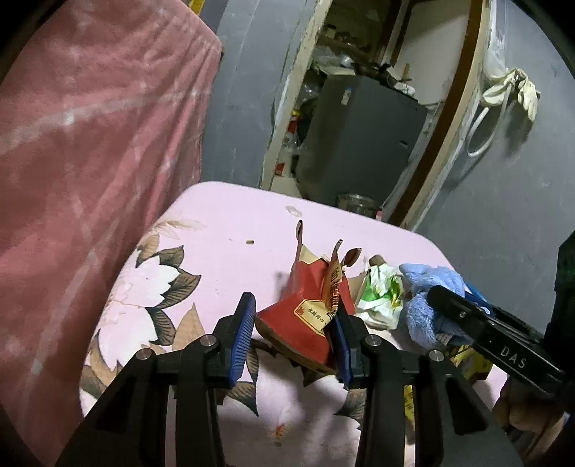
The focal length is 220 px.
What's the straight distance from the pink table located at x=230, y=230 over to the point at x=312, y=261? Answer: Approx. 11.0 cm.
What's the straight distance from the crushed red carton located at x=306, y=305 over to the point at x=205, y=143? Answer: Approx. 65.6 cm.
What's the straight distance from the point at x=304, y=165 over to the point at x=358, y=156? Answer: Approx. 44.0 cm.
What's the straight distance from the point at x=337, y=103 over to the point at x=228, y=214? Answer: Approx. 112.8 cm.
The crushed red carton located at x=306, y=305 and the pink table located at x=230, y=230: which one is nearer to the camera? Answer: The crushed red carton.
40 cm — is the point at x=312, y=261 closer than that to the camera? Answer: Yes.
